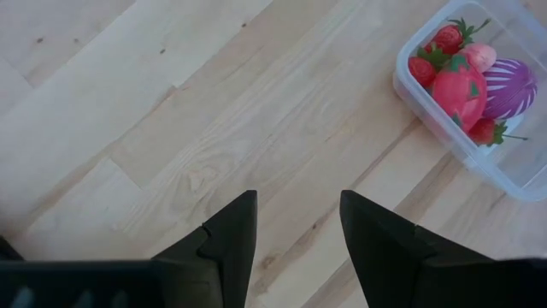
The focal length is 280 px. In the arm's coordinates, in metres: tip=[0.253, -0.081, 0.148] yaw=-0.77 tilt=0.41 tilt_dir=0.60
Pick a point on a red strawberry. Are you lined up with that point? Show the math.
Red strawberry: at (420, 68)
Spot straight below the gripper: (273, 186)
Gap right in the image ≈ 0.132 m
Gap up in the image ≈ 0.108 m
Image right, in the arm's axes = (cos(yaw), sin(yaw)) = (cos(-0.77), sin(-0.77)) = (0.718, -0.696)
Image up, in the arm's axes = (-sin(yaw), cos(yaw)) = (0.696, 0.718)
Move = gap right · image right + gap up · image up = 0.132 · (0.718, -0.696) + 0.108 · (0.696, 0.718) = (0.170, -0.014) m
New position = tip + move = (0.253, -0.081) + (0.170, -0.014) = (0.423, -0.095) m
Distance to move = √(0.170² + (-0.014)²) = 0.171 m
Lined up (within 0.02 m)? 0.171 ≥ 0.02, so no
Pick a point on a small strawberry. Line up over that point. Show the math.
Small strawberry: at (487, 132)
Spot straight below the gripper: (273, 186)
Gap right in the image ≈ 0.202 m
Gap up in the image ≈ 0.051 m
Image right, in the arm's axes = (cos(yaw), sin(yaw)) = (cos(-0.77), sin(-0.77)) = (0.718, -0.696)
Image up, in the arm's axes = (-sin(yaw), cos(yaw)) = (0.696, 0.718)
Move = gap right · image right + gap up · image up = 0.202 · (0.718, -0.696) + 0.051 · (0.696, 0.718) = (0.181, -0.104) m
New position = tip + move = (0.253, -0.081) + (0.181, -0.104) = (0.434, -0.185) m
Distance to move = √(0.181² + (-0.104)²) = 0.209 m
Lined up already (within 0.02 m)? 0.209 ≥ 0.02, so no
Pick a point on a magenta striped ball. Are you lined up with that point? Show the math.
Magenta striped ball: at (511, 80)
Spot straight below the gripper: (273, 186)
Gap right in the image ≈ 0.202 m
Gap up in the image ≈ 0.092 m
Image right, in the arm's axes = (cos(yaw), sin(yaw)) = (cos(-0.77), sin(-0.77)) = (0.718, -0.696)
Image up, in the arm's axes = (-sin(yaw), cos(yaw)) = (0.696, 0.718)
Move = gap right · image right + gap up · image up = 0.202 · (0.718, -0.696) + 0.092 · (0.696, 0.718) = (0.209, -0.075) m
New position = tip + move = (0.253, -0.081) + (0.209, -0.075) = (0.462, -0.156) m
Distance to move = √(0.209² + (-0.075)²) = 0.222 m
Lined up (within 0.02 m)? 0.222 ≥ 0.02, so no
